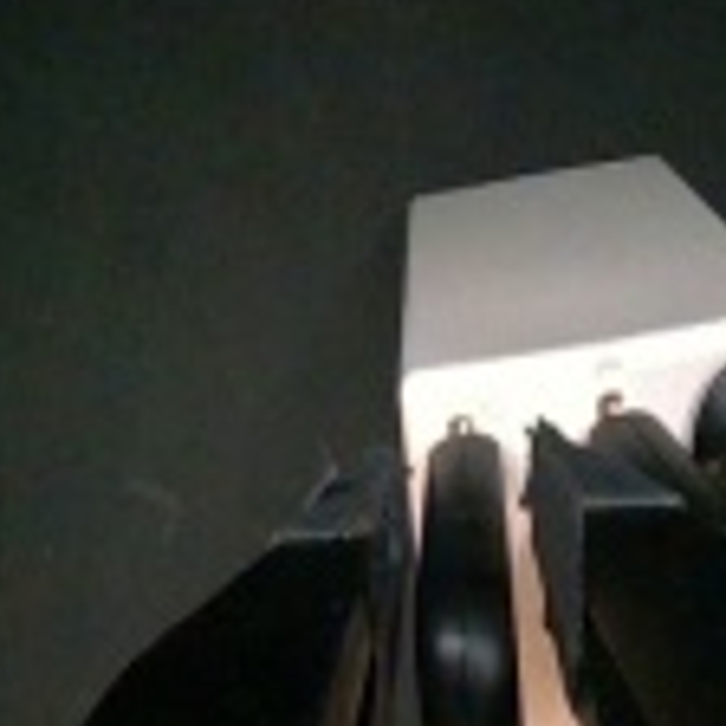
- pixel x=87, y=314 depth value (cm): 33.6
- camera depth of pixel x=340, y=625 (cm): 9.6
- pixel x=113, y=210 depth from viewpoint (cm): 34.2
